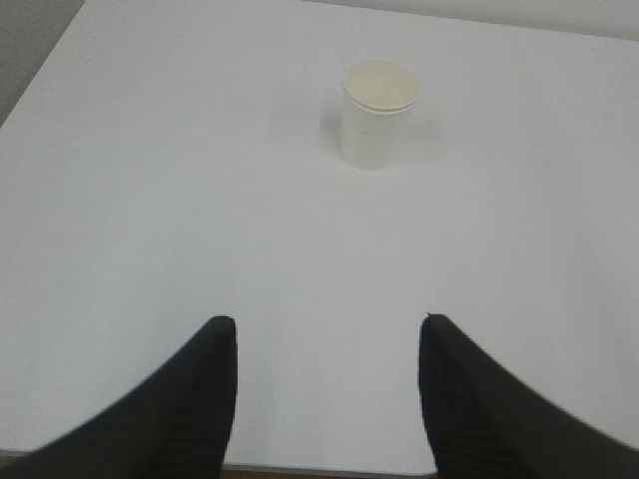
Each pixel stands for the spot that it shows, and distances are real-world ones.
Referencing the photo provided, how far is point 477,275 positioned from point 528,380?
9.3cm

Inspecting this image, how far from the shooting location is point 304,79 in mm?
569

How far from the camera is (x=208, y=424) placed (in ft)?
0.306

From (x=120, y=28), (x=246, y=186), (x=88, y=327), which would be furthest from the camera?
(x=120, y=28)

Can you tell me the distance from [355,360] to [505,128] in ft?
1.092

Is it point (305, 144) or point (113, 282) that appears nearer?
point (113, 282)

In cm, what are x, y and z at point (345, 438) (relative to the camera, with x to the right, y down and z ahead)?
(1.8, 14.5, 33.2)

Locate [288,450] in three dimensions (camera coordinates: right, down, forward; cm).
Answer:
(-2.1, 14.9, 32.3)

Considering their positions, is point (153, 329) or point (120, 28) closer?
point (153, 329)

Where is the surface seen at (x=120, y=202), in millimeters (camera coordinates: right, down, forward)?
(-174, -19, 432)

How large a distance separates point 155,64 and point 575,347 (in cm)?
50.2

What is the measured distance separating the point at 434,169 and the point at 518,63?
9.58 inches

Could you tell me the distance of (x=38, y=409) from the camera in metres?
0.322

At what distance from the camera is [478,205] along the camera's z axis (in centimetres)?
47.7

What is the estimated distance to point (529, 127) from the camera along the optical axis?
55.8 cm

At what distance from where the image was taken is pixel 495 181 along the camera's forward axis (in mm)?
499

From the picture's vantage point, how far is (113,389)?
335mm

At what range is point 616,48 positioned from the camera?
2.237ft

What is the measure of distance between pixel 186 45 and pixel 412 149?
295mm

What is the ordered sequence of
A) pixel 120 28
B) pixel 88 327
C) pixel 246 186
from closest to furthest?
pixel 88 327 → pixel 246 186 → pixel 120 28

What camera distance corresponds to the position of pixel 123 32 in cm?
58.4

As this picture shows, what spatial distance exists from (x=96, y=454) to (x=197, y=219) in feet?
1.219

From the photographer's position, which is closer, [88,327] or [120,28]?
[88,327]
